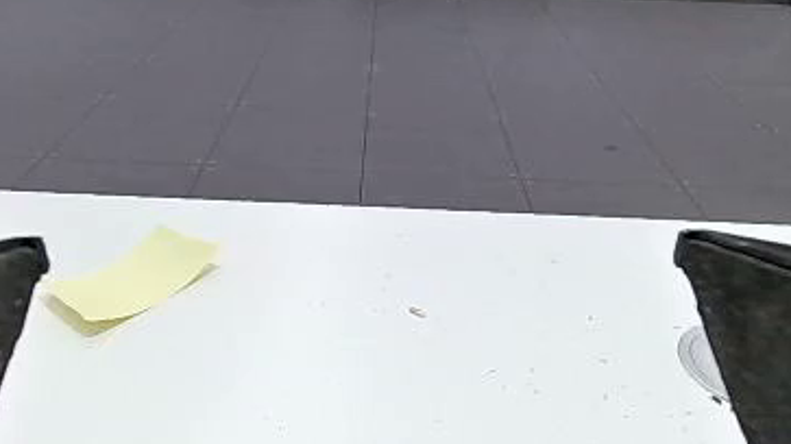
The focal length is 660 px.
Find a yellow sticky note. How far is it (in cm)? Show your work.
Position in the image: (166, 260)
Edge pixels: (73, 311), (203, 240)
Apparent span = sqrt((203 - 73)^2 + (311 - 240)^2) = 148 px
Real span: about 8.4 cm
Depth = focal length * real span / apparent span = 660 * 8.4 / 148 = 37.5 cm
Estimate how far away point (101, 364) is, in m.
0.32
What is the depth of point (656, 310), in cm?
37.4
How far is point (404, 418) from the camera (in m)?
0.30
